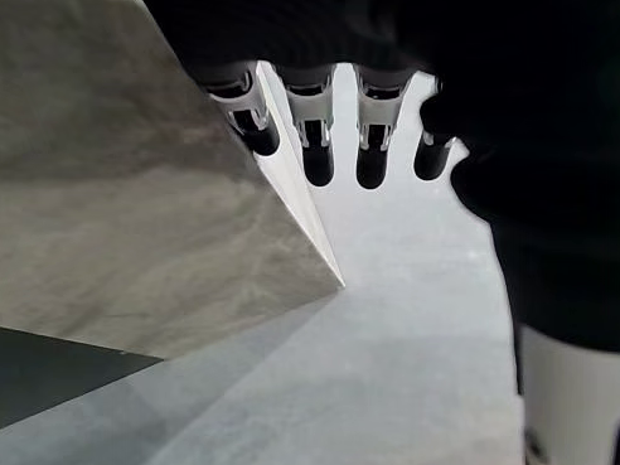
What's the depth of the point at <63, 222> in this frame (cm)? 14.2cm.
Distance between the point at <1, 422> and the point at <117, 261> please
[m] 0.323m.
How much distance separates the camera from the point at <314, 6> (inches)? 2.6in.
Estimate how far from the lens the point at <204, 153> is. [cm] 13.3cm.
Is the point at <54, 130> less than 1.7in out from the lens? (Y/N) N.
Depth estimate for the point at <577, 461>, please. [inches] 2.9in.
